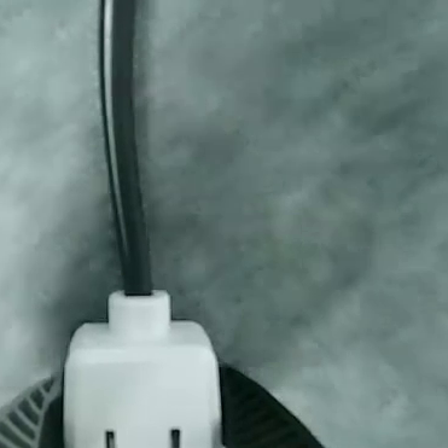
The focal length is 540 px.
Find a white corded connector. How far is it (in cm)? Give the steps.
Pixel: (143, 446)
Edges: (64, 436), (220, 433)
Size in pixels = √((220 − 64)² + (436 − 433)²) = 156 px
Real size ≈ 2.9 cm
Distance = focal length × real size / size in pixels = 540 × 2.9 / 156 = 10.0 cm
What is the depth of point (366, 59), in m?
0.096
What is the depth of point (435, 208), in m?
0.109
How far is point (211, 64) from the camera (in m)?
0.095
